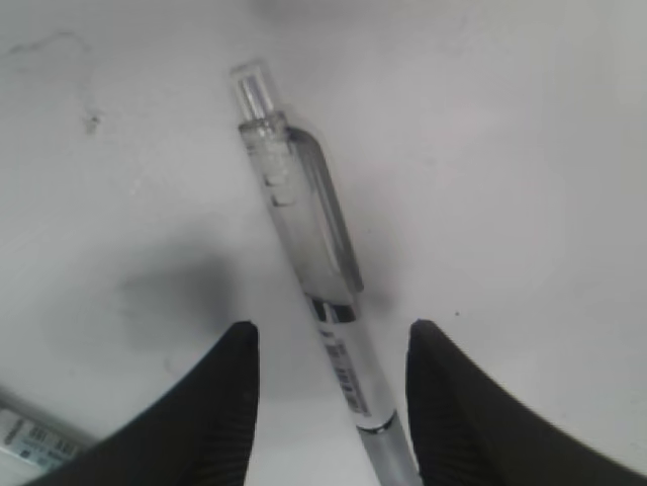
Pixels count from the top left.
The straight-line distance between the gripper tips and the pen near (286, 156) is 4.9 centimeters.
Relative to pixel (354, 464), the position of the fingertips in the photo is higher.
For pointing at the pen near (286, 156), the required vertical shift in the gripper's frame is up.
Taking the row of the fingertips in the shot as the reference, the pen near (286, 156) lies above it.
